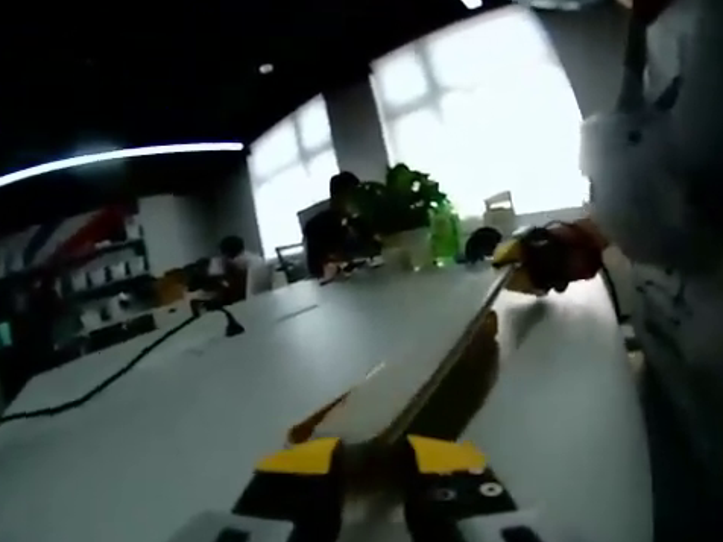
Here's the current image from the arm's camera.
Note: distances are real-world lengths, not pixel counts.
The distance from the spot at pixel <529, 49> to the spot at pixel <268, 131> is 3.4 meters.
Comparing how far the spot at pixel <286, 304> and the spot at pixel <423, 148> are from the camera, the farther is the spot at pixel <423, 148>.
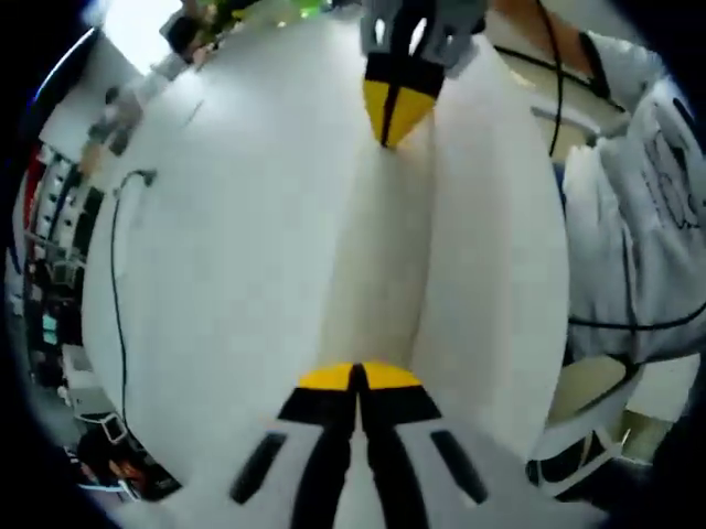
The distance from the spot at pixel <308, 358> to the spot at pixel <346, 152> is 0.2 meters.
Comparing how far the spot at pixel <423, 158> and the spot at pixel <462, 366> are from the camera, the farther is the spot at pixel <423, 158>.
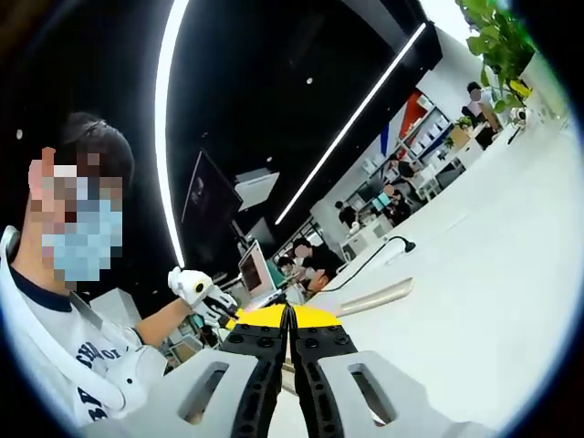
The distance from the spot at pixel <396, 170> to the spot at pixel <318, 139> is 2.3 meters.
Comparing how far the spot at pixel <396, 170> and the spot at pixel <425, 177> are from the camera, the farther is the spot at pixel <396, 170>.
